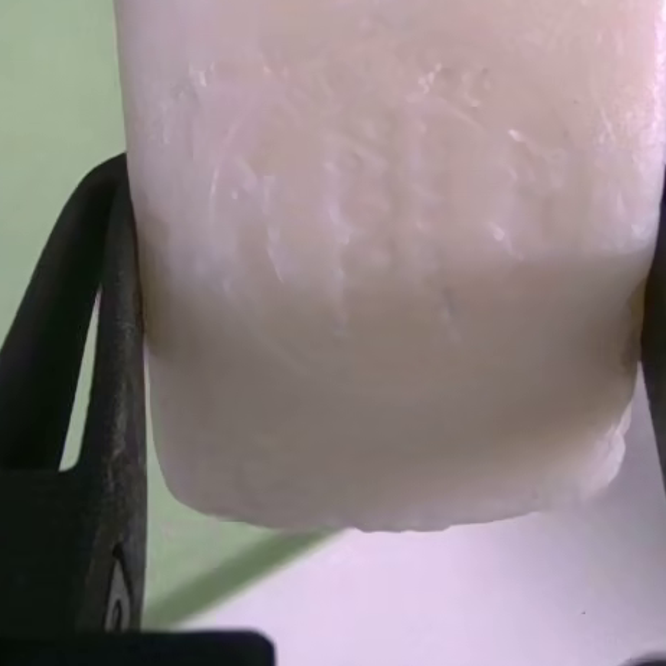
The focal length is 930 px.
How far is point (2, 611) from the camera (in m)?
0.063
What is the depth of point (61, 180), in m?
0.303
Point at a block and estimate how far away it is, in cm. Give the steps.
Location: (387, 137)
Edges: (128, 164), (662, 158)
Size in the image = √((662 − 128)² + (164 − 158)²) = 534 px
True size ≈ 5.7 cm
Depth = focal length × true size / size in the image = 930 × 5.7 / 534 = 9.9 cm
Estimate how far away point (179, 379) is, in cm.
10.6
